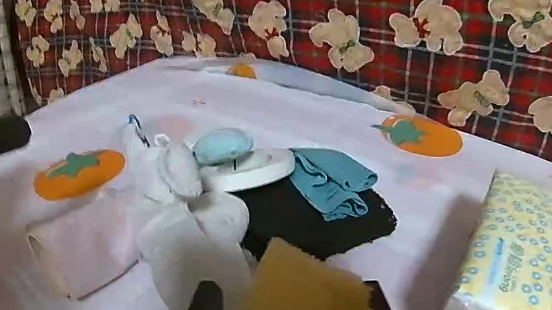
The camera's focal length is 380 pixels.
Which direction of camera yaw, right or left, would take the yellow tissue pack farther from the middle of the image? left
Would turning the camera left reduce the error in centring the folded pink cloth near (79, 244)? yes
